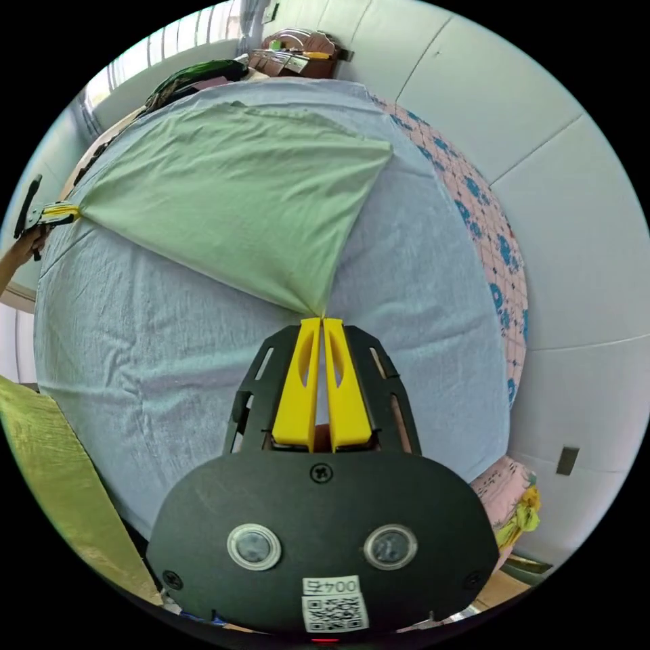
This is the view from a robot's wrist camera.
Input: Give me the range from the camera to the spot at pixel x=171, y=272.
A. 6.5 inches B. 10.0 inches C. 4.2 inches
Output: A. 6.5 inches
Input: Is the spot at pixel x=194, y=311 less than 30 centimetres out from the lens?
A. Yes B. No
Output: A. Yes
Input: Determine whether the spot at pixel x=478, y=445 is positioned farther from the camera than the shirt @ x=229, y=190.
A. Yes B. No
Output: A. Yes
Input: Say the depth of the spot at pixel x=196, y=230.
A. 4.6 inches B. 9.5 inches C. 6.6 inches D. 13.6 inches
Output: C. 6.6 inches
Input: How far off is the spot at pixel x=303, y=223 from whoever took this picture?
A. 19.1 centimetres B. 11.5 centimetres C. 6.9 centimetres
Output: A. 19.1 centimetres
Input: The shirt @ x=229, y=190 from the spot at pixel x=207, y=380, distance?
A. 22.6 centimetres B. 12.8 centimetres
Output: A. 22.6 centimetres
